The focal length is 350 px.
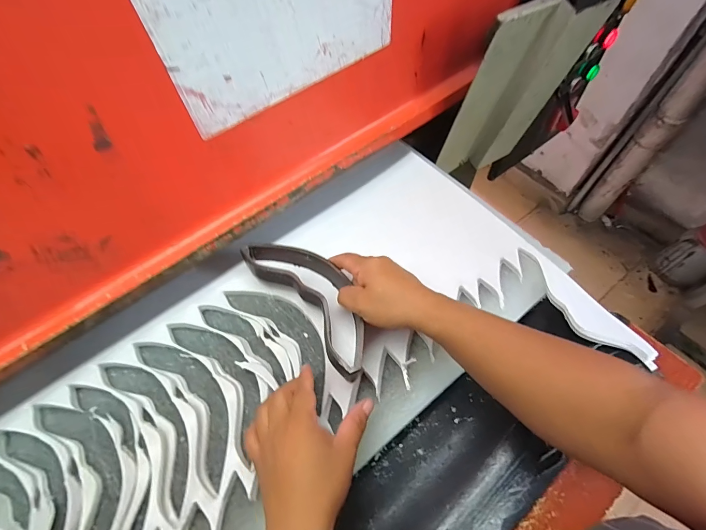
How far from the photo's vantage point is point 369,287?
365 millimetres

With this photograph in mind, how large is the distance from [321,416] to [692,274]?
6.122 feet

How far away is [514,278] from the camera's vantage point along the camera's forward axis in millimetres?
463

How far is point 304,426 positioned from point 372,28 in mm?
414

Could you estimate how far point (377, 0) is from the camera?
1.215 ft

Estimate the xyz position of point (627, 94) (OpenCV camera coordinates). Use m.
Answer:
(0.987, -0.613, 1.273)

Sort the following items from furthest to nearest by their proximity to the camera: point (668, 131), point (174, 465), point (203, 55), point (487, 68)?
point (668, 131) > point (487, 68) > point (174, 465) > point (203, 55)

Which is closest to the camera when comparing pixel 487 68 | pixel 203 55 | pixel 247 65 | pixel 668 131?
pixel 203 55

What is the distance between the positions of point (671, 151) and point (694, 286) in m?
0.609

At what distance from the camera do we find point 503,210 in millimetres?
1872

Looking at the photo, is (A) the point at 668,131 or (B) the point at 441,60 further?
(A) the point at 668,131

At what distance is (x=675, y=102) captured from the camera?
4.071 feet

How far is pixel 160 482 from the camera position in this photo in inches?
14.01

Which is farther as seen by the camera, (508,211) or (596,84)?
(508,211)

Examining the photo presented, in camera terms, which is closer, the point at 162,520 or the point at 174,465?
the point at 162,520

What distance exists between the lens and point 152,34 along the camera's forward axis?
26.5cm

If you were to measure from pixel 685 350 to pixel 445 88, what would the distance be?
1.631 meters

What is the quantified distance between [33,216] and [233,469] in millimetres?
295

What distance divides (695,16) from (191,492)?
5.355ft

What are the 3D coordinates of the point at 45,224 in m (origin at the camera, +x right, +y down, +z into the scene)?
(-0.265, -0.035, 0.306)

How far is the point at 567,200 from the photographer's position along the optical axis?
5.747 ft

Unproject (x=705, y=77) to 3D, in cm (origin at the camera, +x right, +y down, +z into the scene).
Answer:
(113.7, -60.5, 114.1)

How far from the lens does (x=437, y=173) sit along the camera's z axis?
542 mm
